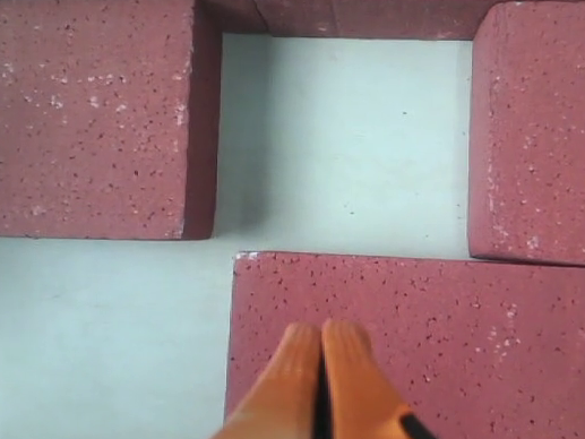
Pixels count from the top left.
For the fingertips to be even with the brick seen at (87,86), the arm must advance 175 millimeters.
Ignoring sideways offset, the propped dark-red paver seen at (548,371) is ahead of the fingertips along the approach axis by 101 millimeters.
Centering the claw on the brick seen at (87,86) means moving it 112 millimeters left and 35 millimeters up.
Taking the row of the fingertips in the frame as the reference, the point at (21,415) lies below it.
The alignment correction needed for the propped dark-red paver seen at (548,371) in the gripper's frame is 97 millimeters right and 76 millimeters down.
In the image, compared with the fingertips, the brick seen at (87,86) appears higher.
